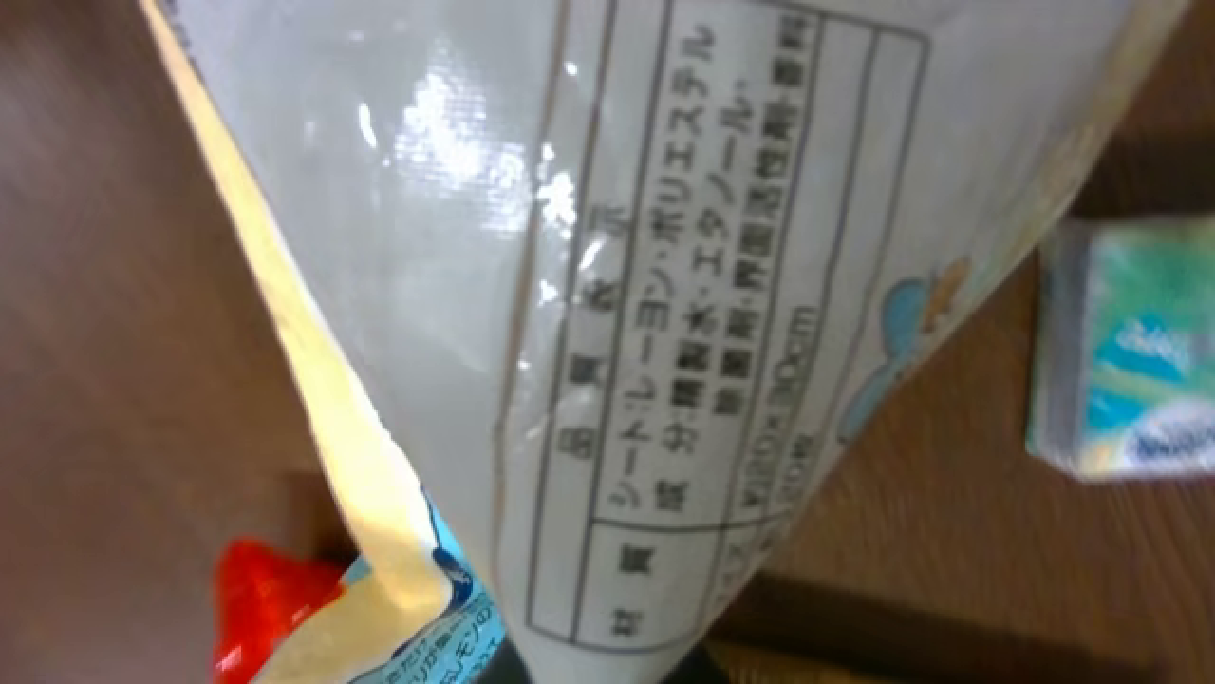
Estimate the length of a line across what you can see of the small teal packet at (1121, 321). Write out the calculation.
Real size ≈ 7.5 cm
Opposite edges: (1121, 225), (1121, 475)
Size in the image = 475 - 225 = 250 px
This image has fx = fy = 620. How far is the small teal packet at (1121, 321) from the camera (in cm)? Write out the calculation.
Depth = focal length · real size / size in the image = 620 · 7.5 / 250 = 18.6 cm
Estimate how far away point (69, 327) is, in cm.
18.8
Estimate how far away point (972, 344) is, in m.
0.203
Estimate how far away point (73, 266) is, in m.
0.185
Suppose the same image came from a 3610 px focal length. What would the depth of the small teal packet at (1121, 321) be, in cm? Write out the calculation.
Depth = focal length · real size / size in the image = 3610 · 7.5 / 250 = 108.3 cm
